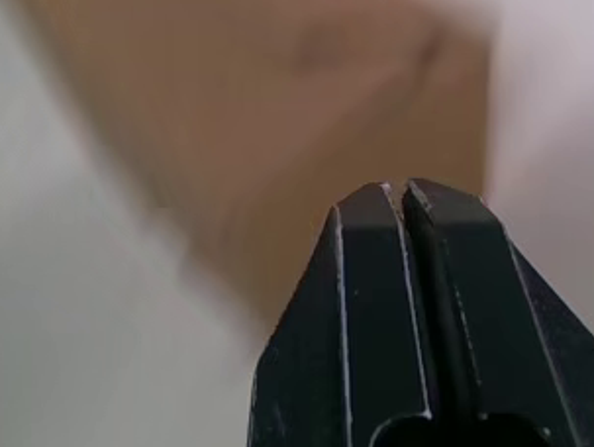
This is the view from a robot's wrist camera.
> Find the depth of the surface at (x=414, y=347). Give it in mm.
About 65 millimeters from the camera.
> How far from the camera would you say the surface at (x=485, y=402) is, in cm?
Somewhere near 6.1 centimeters.
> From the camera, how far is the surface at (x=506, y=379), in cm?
Approximately 6.2 centimeters.
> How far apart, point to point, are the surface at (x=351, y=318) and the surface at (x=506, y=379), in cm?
I get 1.4 centimeters.
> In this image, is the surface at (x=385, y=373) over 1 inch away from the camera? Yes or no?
yes
